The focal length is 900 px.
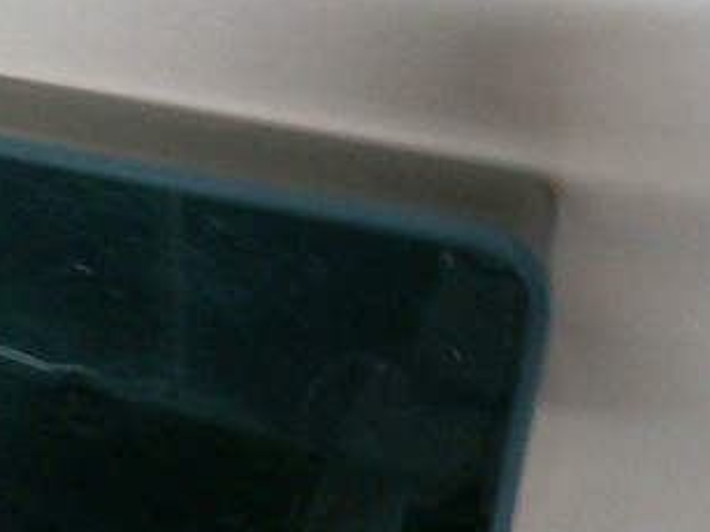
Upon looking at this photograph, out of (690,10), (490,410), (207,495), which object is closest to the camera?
(690,10)

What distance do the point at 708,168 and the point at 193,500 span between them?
204 millimetres

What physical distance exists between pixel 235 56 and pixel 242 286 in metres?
0.071

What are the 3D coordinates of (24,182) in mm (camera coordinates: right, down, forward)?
(-109, -28, 302)

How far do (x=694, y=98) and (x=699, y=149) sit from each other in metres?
0.013

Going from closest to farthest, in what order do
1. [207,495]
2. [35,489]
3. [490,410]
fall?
[490,410]
[207,495]
[35,489]

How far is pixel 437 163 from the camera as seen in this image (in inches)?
9.56

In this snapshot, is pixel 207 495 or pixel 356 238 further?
pixel 207 495

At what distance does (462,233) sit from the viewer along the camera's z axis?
0.523ft

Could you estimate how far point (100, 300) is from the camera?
306mm

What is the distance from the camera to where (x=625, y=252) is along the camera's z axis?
0.245 m

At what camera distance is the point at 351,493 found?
0.296 metres

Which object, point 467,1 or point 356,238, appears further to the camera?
point 356,238

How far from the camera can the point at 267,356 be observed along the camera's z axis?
29.1 cm

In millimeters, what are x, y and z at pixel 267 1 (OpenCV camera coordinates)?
(-25, -76, 258)

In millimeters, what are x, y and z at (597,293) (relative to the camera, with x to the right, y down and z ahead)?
(69, 8, 251)

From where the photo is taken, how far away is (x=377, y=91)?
25.5 centimetres

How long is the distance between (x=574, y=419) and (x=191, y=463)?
13.3 centimetres

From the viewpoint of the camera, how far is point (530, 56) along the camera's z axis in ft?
0.783

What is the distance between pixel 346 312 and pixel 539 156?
7.7 cm

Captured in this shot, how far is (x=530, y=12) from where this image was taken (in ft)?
0.773

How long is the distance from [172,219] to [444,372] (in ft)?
0.322

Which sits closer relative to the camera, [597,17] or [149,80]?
[597,17]
